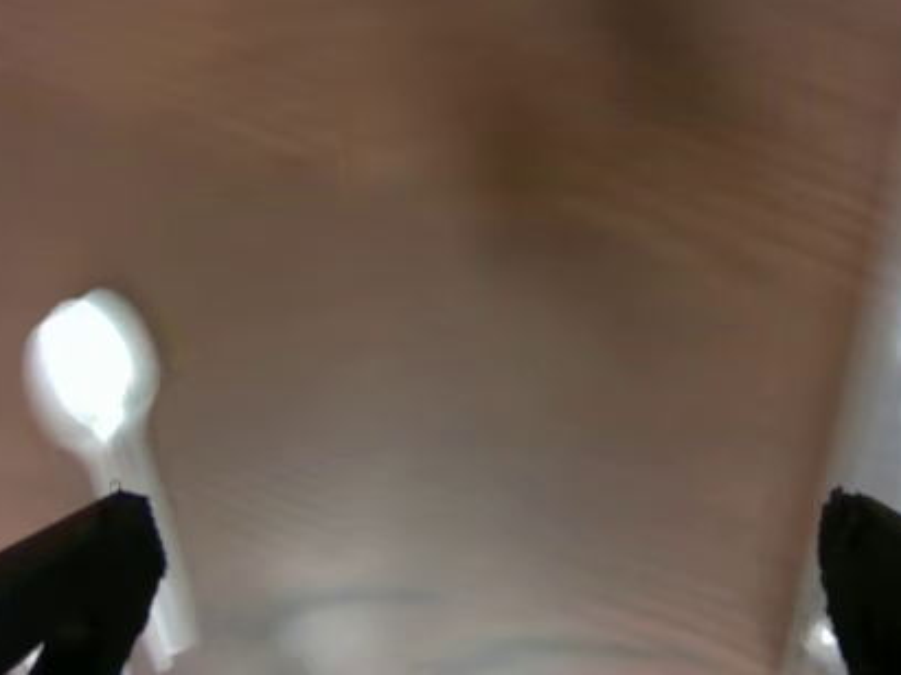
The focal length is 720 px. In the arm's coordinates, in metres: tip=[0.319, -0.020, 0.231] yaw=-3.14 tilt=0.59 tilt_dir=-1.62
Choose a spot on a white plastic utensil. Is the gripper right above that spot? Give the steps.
White plastic utensil: at (93, 360)
Going straight down, the gripper lands at: (460, 420)
Error right in the image ≈ -0.174 m
Error up in the image ≈ 0.026 m
Image right, in the arm's axes = (cos(yaw), sin(yaw)) = (cos(-3.14), sin(-3.14)) = (-1.000, -0.002)
Image up, in the arm's axes = (-sin(yaw), cos(yaw)) = (0.002, -1.000)
Move = error right × image right + error up × image up = -0.174 × (-1.000, -0.002) + 0.026 × (0.002, -1.000) = (0.174, -0.026) m
New position = tip + move = (0.319, -0.020) + (0.174, -0.026) = (0.493, -0.046) m
Length of the move = √(0.174² + (-0.026)²) = 0.176 m
Lined up (within 0.02 m)? 0.176 ≥ 0.02, so no
